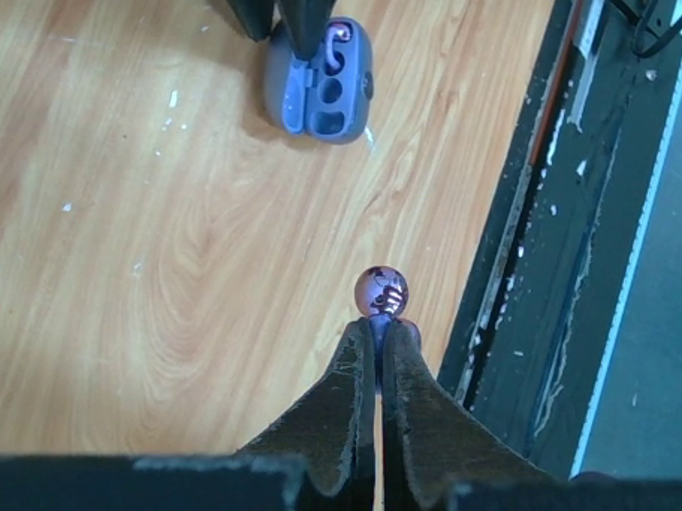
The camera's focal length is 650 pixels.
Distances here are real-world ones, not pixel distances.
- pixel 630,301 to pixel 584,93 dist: 17.1 cm
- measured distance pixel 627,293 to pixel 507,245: 13.6 cm
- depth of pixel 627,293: 50.4 cm
